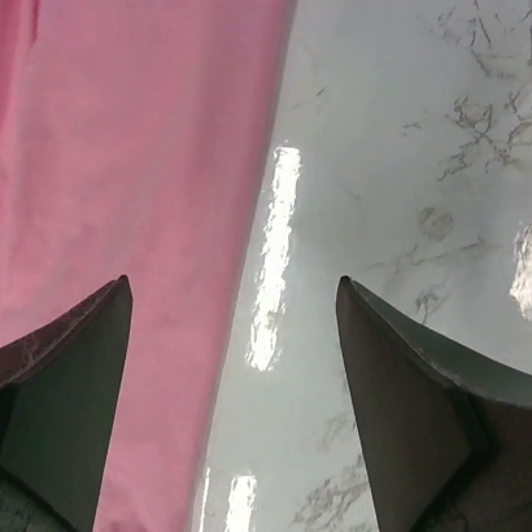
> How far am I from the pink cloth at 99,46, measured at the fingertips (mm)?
roughly 153 millimeters
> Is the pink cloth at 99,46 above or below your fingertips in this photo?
above
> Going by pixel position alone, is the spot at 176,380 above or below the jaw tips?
below
